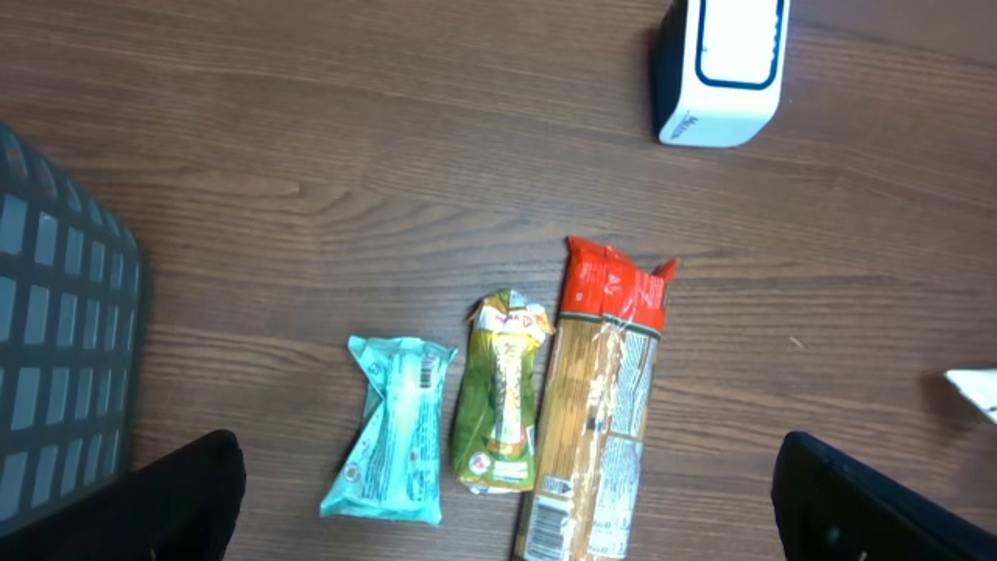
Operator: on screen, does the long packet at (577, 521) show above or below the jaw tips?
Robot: below
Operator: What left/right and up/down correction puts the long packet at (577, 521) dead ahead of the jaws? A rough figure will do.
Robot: 5 cm to the right; 23 cm down
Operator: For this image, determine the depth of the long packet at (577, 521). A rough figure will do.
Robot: 35 cm
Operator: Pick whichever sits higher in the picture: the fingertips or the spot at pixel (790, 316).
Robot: the spot at pixel (790, 316)
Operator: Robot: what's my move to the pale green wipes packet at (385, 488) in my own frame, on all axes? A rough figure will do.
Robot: 8 cm to the left; 20 cm down; 17 cm forward
